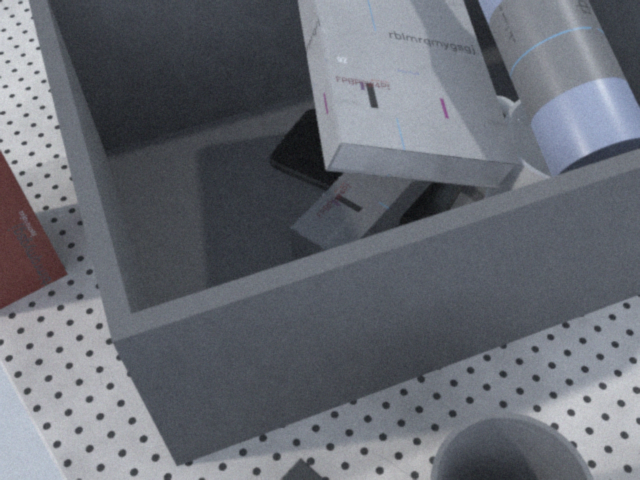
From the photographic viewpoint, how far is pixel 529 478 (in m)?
0.410

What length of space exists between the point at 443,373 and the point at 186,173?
0.270 metres

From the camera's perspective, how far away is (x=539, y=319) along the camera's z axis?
51.2 centimetres

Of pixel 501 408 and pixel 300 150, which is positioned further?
pixel 300 150

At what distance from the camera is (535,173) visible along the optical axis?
1.555 feet

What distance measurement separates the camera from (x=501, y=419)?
14.95 inches

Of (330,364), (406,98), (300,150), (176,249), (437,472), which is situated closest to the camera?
(437,472)

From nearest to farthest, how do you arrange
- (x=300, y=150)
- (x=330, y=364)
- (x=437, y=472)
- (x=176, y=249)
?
(x=437, y=472) < (x=330, y=364) < (x=176, y=249) < (x=300, y=150)

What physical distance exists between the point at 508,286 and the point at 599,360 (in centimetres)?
11.7

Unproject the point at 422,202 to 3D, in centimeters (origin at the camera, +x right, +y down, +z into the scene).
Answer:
(8.1, -3.0, 58.7)

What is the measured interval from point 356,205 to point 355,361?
137 millimetres

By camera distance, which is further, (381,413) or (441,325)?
(381,413)

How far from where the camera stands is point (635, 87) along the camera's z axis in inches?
21.09

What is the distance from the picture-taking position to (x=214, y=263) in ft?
1.857

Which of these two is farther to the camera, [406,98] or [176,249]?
[176,249]

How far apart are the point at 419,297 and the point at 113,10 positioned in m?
0.310

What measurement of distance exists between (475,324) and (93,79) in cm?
34.4

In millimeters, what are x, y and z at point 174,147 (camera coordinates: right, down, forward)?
(-126, -80, 638)

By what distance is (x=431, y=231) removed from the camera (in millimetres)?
373

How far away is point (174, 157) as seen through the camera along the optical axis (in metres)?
0.631

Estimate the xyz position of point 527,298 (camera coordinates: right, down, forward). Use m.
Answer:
(0.134, 0.038, 0.476)

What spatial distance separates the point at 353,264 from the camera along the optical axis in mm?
365

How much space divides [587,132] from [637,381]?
19.3 cm
